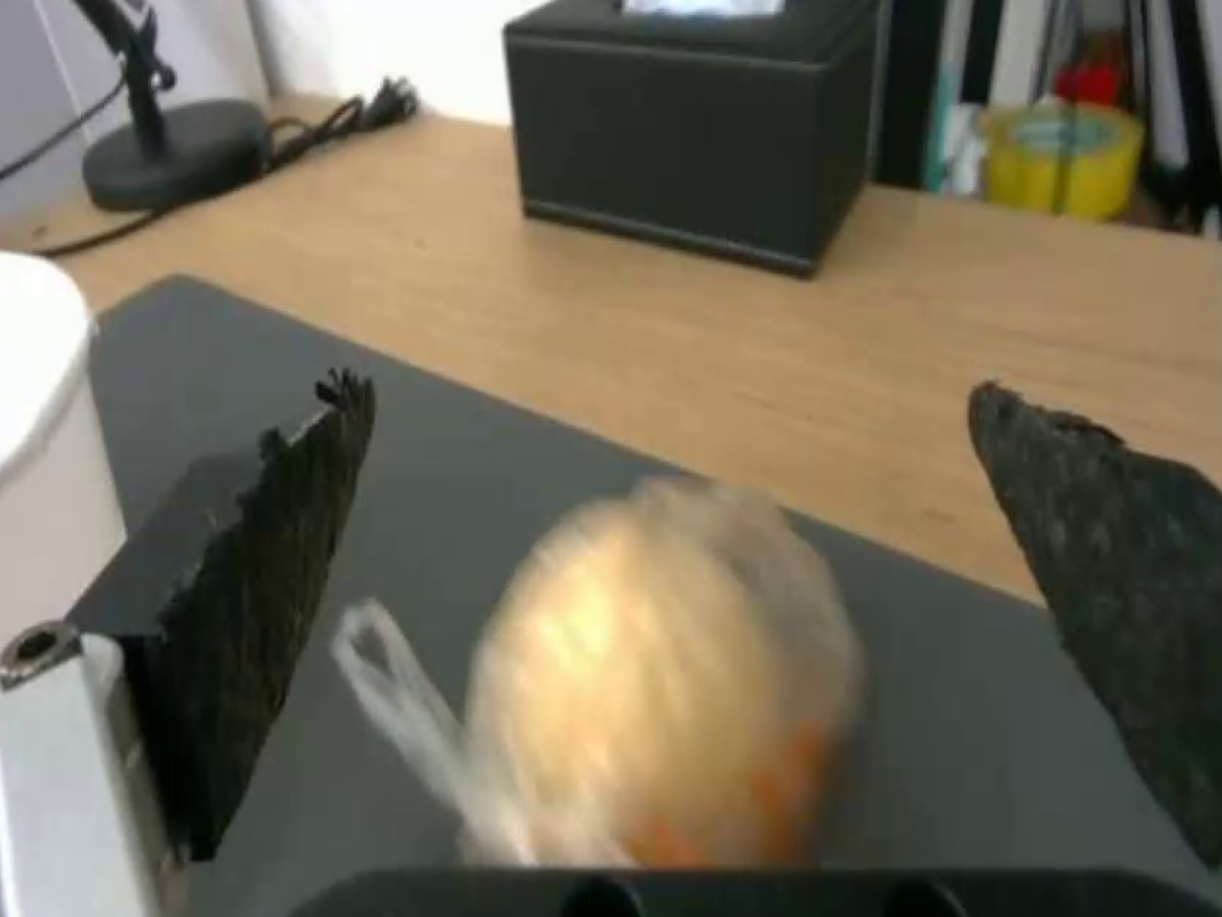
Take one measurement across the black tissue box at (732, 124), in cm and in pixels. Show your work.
Actual span: about 22.7 cm
Endpoints: (513, 115), (870, 131)
Span in pixels = sqrt((870 - 513)^2 + (131 - 115)^2) = 357 px
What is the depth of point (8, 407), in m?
0.287
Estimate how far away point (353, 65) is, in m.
0.711
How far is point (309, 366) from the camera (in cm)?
37.6
